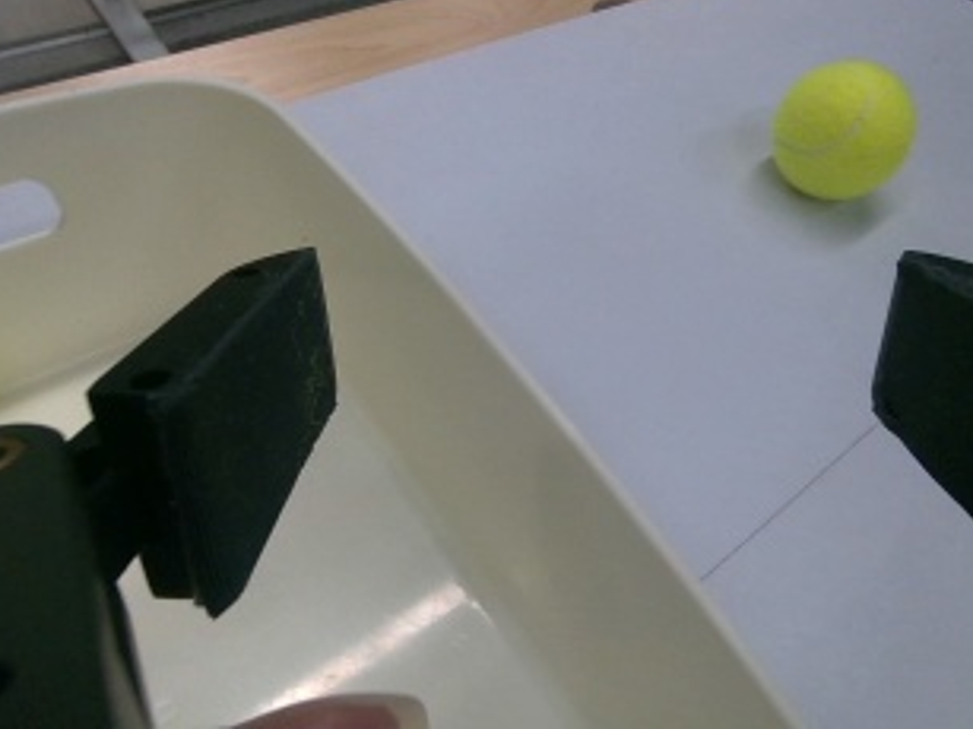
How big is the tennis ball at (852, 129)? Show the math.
True span: about 6.3 cm
Opposite edges: (774, 129), (914, 129)
Span in the image = 914 - 774 = 140 px
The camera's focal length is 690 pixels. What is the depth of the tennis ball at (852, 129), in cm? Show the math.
Depth = focal length * true span / span in the image = 690 * 6.3 / 140 = 31.1 cm
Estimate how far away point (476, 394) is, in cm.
17.3
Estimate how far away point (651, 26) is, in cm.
44.4
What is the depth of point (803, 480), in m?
0.26
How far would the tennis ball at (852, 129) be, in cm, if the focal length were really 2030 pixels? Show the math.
Depth = focal length * true span / span in the image = 2030 * 6.3 / 140 = 91.3 cm
